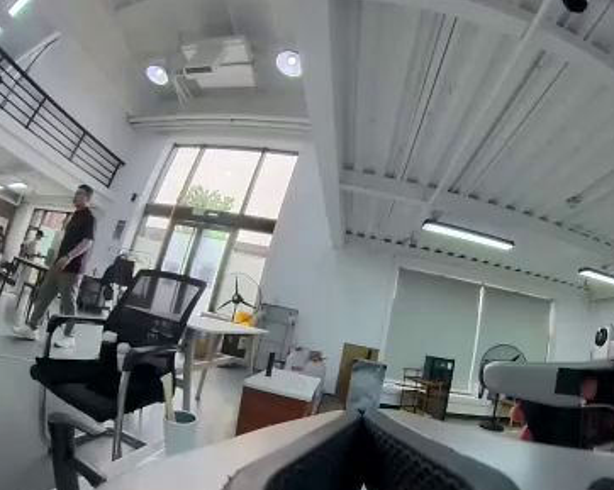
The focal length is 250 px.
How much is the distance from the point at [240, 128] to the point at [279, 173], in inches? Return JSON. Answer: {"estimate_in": 55.9}
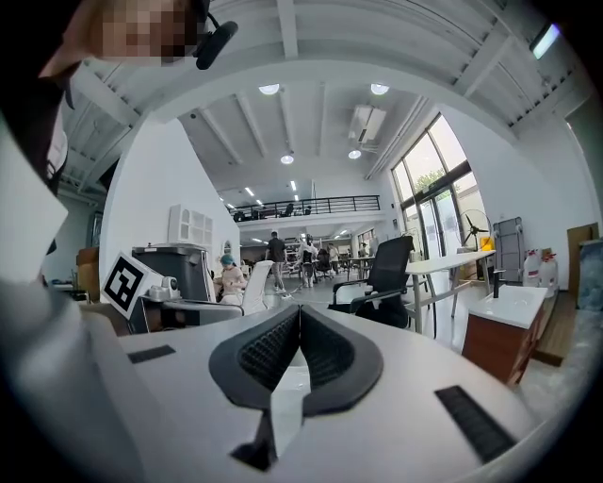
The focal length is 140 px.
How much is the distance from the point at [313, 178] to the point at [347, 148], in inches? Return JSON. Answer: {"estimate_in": 80.2}
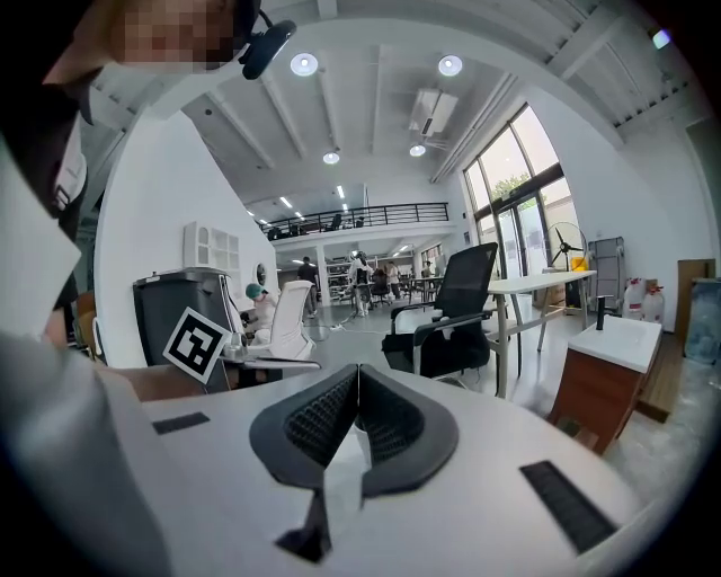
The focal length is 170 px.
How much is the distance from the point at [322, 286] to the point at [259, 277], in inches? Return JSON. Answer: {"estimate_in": 95.4}
